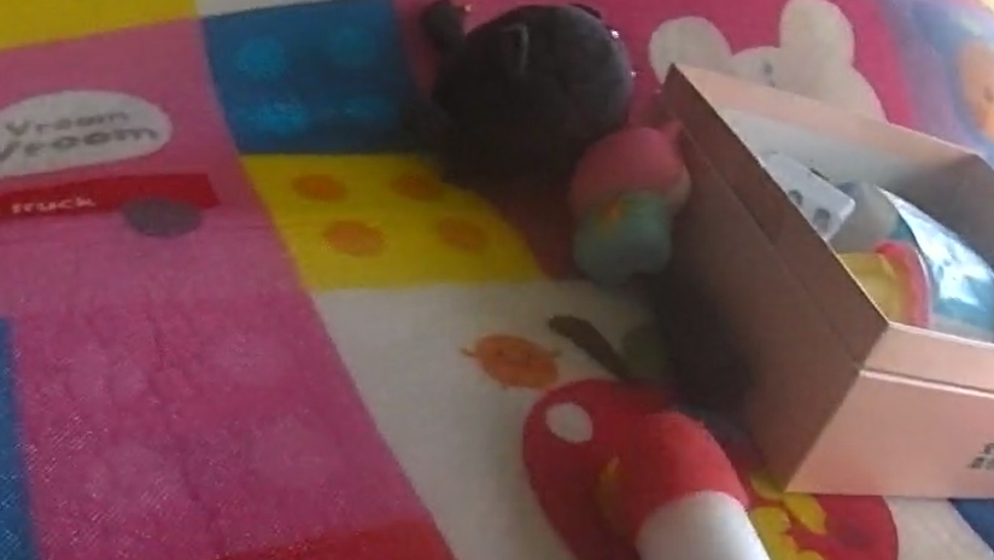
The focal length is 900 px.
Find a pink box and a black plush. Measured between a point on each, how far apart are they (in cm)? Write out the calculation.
Pink box: at (857, 403), depth ≈ 25.9 cm
Black plush: at (527, 87), depth ≈ 34.7 cm
Gap across the image ≈ 15.8 cm
Depth gap = 34.7 - 25.9 = 8.8 cm
Total distance = sqrt(gap across the image^2 + depth gap^2) = sqrt(15.8^2 + 8.8^2) = 18.1 cm
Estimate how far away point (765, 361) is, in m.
0.291
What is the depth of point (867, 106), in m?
0.480
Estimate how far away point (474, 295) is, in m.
0.313
